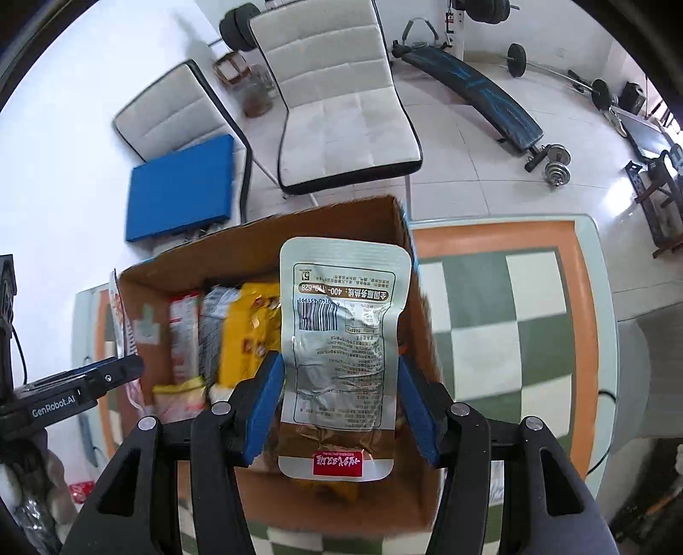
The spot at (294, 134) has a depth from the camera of 73cm.
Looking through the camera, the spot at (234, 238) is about 22cm away.
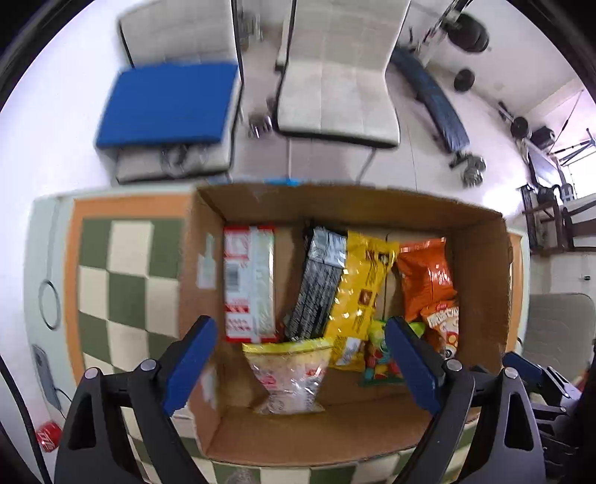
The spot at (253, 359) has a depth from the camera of 19cm.
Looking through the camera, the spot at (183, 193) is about 26cm away.
